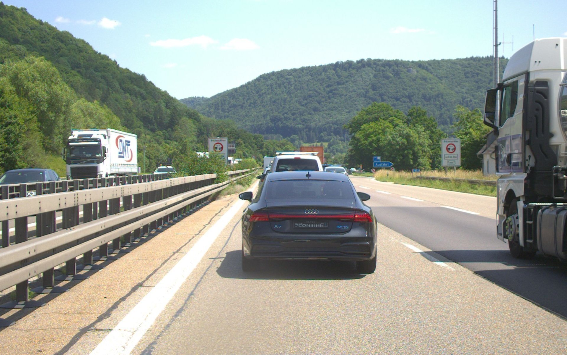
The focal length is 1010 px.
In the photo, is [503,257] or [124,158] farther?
[124,158]

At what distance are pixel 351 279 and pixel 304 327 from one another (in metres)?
4.06

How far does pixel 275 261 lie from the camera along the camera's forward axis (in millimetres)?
13037

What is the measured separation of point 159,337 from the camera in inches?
350

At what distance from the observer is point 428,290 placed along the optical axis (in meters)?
12.3

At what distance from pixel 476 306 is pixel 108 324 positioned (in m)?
4.05

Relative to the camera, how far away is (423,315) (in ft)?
34.1

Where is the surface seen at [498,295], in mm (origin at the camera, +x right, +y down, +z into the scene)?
(2558, 1423, 11907)

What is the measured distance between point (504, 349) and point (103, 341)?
3.39 m

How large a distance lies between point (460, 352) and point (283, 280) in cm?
523

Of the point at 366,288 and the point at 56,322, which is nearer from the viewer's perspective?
the point at 56,322

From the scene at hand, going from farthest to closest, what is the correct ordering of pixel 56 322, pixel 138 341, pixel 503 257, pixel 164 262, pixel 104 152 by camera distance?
pixel 104 152
pixel 503 257
pixel 164 262
pixel 56 322
pixel 138 341

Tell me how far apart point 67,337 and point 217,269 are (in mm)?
5401

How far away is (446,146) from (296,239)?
2478 inches

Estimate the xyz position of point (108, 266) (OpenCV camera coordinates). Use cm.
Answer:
(-251, 134, 1467)

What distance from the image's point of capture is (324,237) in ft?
42.6

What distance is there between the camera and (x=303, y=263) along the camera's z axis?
13.1m

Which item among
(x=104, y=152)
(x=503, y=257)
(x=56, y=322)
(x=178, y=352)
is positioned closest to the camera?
(x=178, y=352)

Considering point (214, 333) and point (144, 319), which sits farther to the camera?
point (144, 319)

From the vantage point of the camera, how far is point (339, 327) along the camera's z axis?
9.39 m

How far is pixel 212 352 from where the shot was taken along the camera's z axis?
8.19 metres

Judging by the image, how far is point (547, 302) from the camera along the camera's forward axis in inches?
447

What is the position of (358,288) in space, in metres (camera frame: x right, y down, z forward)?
(0.96, 1.41, 12.55)
